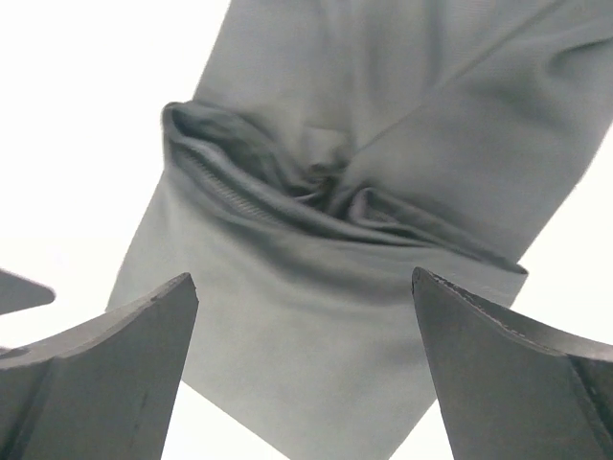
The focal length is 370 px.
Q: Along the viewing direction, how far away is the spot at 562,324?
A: 0.203 m, roughly.
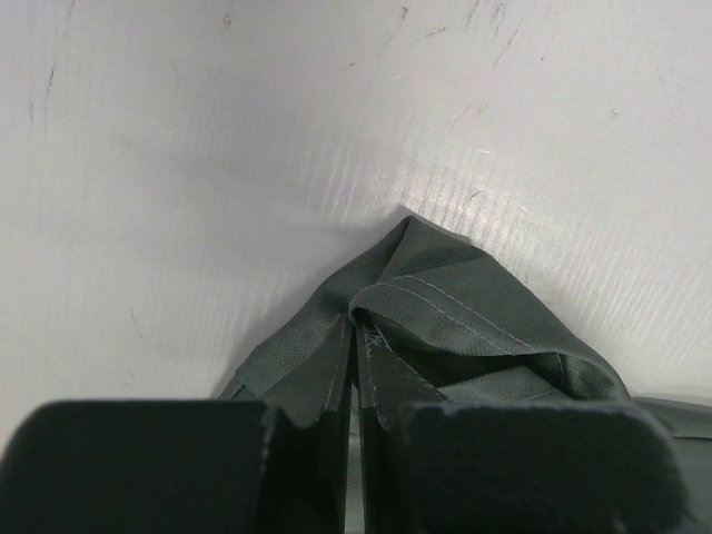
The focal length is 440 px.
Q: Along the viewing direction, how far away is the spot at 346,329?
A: 0.126 m, roughly.
